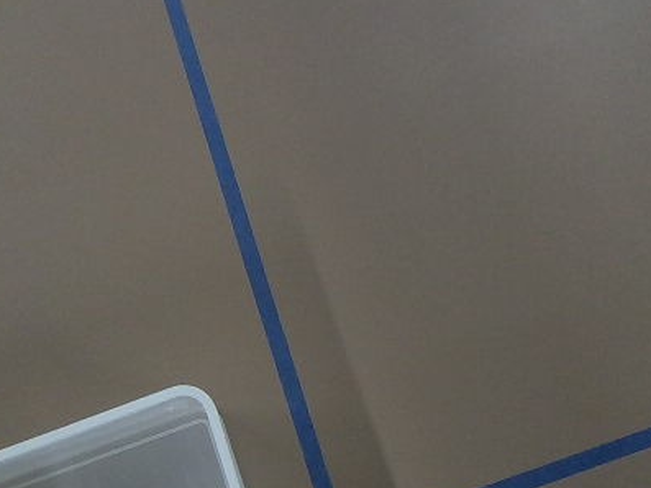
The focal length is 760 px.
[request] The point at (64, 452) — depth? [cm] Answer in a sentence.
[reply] The camera sees the point at (64, 452) at a depth of 40.9cm.
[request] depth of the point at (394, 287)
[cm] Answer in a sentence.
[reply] The camera sees the point at (394, 287) at a depth of 43.6cm.
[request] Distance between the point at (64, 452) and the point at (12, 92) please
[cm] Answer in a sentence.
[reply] The real-world distance between the point at (64, 452) and the point at (12, 92) is approximately 21.2cm.
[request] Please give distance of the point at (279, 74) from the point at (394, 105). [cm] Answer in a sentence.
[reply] The direct distance between the point at (279, 74) and the point at (394, 105) works out to 7.2cm.
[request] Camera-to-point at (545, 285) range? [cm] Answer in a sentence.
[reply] Along the camera's viewing axis, the point at (545, 285) is 44.0cm out.
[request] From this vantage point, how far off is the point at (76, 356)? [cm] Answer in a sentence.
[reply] The photo places the point at (76, 356) at a depth of 42.2cm.
